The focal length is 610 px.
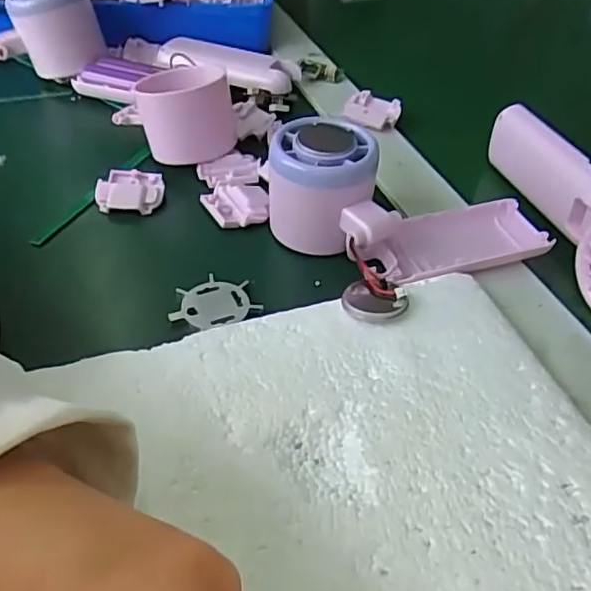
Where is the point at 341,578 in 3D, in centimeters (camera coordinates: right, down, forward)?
(1.5, 9.2, 19.8)

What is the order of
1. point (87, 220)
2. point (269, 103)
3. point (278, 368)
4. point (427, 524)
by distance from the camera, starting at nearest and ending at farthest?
point (427, 524)
point (278, 368)
point (87, 220)
point (269, 103)

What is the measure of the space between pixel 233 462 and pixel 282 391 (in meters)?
0.037

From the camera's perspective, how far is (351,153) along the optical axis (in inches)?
11.80

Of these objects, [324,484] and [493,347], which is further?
[493,347]

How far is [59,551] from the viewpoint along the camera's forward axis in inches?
5.18

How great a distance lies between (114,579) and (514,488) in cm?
14.9

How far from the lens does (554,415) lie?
0.244m

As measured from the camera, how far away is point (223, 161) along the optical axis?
0.373 metres

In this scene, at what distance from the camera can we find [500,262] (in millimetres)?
320

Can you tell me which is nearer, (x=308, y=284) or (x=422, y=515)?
(x=422, y=515)

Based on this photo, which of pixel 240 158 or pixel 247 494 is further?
pixel 240 158

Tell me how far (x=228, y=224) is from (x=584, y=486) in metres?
0.215

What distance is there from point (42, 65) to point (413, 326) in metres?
0.349

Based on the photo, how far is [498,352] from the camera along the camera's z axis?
266mm

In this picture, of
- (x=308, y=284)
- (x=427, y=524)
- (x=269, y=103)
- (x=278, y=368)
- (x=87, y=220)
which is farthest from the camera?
(x=269, y=103)

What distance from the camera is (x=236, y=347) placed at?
267mm

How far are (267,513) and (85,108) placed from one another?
34.6 centimetres

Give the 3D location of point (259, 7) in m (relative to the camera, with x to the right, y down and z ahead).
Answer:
(-0.028, -0.221, 0.474)

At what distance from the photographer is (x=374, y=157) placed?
1.037 ft

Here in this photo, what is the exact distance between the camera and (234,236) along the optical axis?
0.355 m

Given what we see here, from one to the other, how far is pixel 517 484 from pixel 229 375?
119 millimetres

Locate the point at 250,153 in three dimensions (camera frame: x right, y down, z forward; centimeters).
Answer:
(-2.8, -8.9, 38.6)
